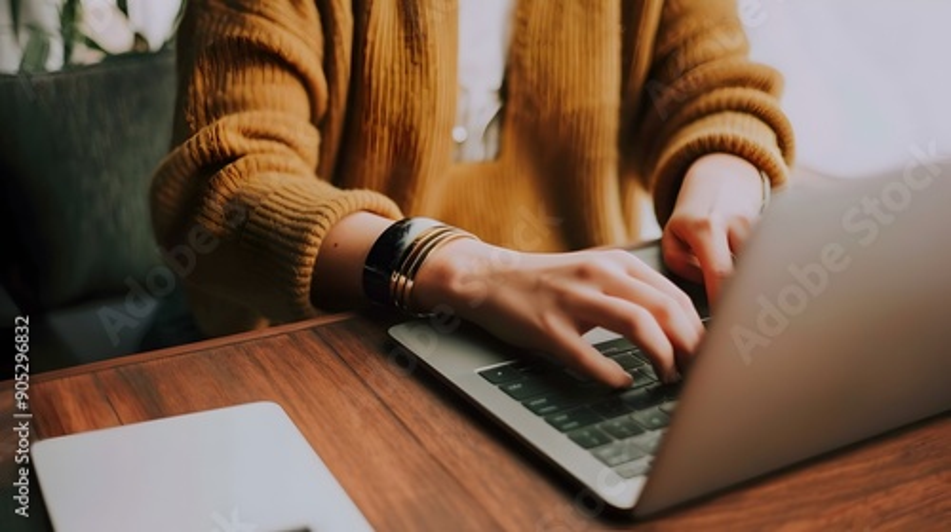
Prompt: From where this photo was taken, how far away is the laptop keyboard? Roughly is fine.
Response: 742 mm

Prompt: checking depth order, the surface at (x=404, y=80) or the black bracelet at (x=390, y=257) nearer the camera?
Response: the black bracelet at (x=390, y=257)

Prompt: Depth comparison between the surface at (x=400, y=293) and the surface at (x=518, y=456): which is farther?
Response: the surface at (x=400, y=293)

